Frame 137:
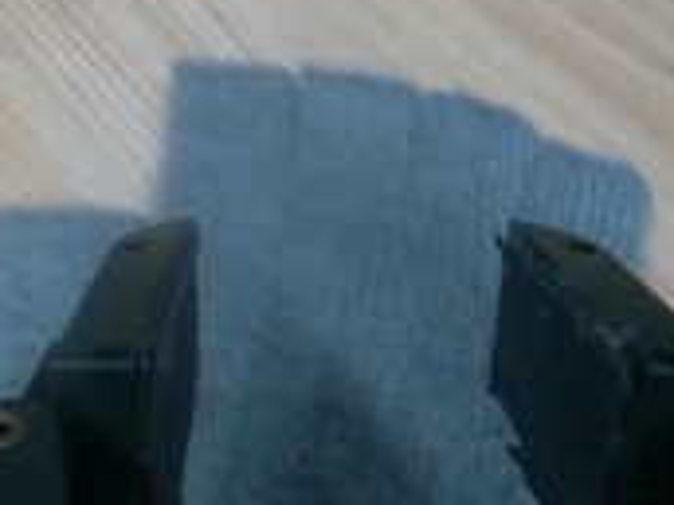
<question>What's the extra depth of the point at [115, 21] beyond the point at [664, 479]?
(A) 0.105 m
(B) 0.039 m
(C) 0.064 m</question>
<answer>(A) 0.105 m</answer>
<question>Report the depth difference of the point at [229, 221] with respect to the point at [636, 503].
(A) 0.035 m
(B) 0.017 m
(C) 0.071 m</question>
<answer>(C) 0.071 m</answer>
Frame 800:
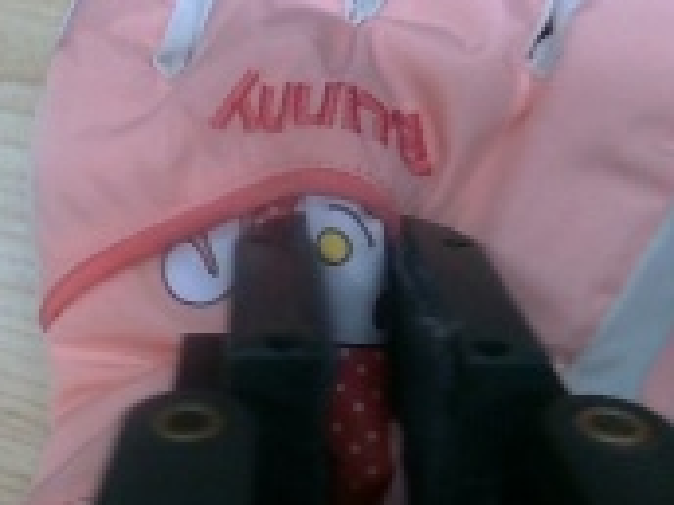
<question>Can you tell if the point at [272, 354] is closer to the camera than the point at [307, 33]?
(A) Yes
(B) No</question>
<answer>(A) Yes</answer>
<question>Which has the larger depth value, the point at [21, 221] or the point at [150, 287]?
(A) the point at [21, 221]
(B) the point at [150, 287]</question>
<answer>(A) the point at [21, 221]</answer>
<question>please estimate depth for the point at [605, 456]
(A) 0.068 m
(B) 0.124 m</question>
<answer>(A) 0.068 m</answer>
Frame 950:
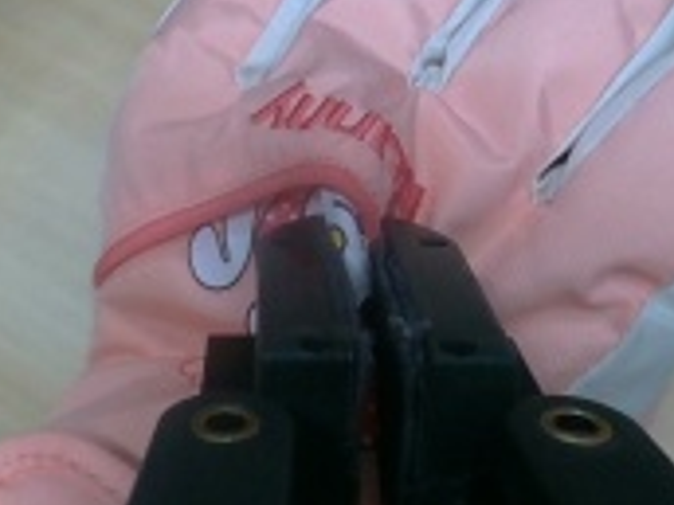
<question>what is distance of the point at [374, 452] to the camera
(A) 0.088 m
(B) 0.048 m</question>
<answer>(A) 0.088 m</answer>
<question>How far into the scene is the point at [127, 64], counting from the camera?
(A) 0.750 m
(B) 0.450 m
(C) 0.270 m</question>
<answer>(C) 0.270 m</answer>
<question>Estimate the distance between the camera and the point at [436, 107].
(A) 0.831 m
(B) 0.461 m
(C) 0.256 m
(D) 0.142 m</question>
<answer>(D) 0.142 m</answer>
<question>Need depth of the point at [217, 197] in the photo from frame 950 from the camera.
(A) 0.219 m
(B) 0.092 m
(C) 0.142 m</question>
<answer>(C) 0.142 m</answer>
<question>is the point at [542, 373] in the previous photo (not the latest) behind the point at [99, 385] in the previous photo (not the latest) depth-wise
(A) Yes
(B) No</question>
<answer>(B) No</answer>
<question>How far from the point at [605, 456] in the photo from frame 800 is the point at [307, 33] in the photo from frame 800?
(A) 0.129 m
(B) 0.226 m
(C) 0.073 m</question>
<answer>(C) 0.073 m</answer>
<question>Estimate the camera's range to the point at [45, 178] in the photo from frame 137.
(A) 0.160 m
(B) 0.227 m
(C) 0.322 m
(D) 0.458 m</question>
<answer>(A) 0.160 m</answer>
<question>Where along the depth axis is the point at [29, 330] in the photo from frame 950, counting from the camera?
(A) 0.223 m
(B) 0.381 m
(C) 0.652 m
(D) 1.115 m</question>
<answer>(A) 0.223 m</answer>
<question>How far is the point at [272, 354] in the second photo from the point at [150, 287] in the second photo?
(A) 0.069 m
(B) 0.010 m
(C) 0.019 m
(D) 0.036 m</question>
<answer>(D) 0.036 m</answer>
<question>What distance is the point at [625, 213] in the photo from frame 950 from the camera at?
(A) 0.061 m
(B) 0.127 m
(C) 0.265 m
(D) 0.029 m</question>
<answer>(B) 0.127 m</answer>
